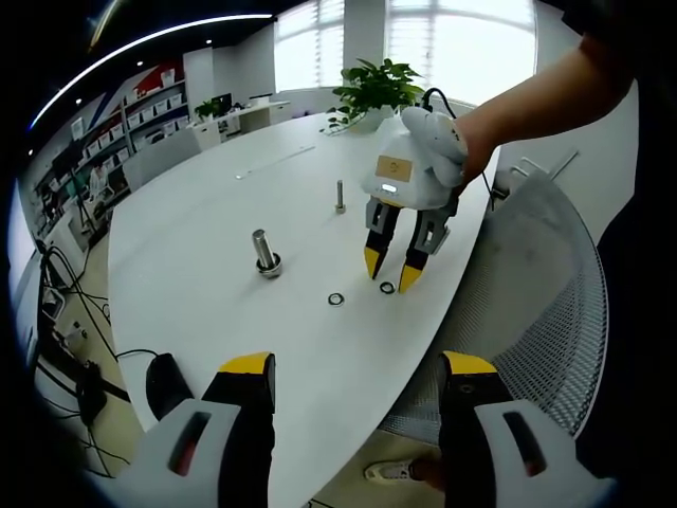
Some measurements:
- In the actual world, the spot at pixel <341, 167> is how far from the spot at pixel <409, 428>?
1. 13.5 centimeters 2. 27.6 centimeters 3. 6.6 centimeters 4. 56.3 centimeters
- 4. 56.3 centimeters
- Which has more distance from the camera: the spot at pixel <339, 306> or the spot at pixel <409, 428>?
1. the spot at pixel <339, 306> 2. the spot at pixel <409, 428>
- 1. the spot at pixel <339, 306>
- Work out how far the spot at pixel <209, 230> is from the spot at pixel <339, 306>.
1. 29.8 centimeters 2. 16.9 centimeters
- 1. 29.8 centimeters
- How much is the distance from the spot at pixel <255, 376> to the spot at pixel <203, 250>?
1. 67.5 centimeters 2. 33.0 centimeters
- 2. 33.0 centimeters
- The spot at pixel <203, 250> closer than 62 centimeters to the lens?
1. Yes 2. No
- 1. Yes
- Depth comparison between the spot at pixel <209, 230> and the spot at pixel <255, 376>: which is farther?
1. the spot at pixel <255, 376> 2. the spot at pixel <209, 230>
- 2. the spot at pixel <209, 230>
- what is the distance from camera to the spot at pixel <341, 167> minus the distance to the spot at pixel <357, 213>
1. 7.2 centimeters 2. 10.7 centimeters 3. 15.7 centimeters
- 3. 15.7 centimeters
